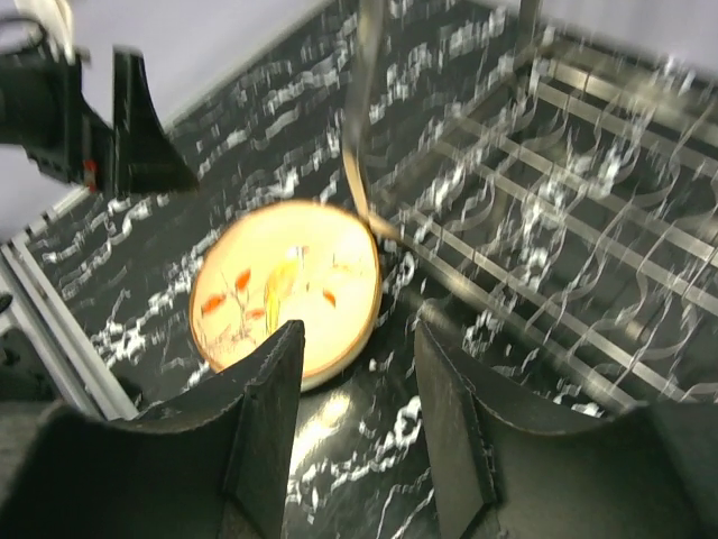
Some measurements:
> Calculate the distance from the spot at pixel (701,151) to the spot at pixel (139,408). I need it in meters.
Close to 0.643 meters.
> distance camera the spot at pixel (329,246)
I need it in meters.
It's roughly 0.463 meters from the lens.
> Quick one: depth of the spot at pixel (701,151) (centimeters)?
It's roughly 45.6 centimeters from the lens.
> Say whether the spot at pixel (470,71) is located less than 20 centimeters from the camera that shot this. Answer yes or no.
No.
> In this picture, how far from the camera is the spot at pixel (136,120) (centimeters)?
It's roughly 30.7 centimeters from the lens.
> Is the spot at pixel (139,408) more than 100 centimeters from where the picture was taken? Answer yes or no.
No.
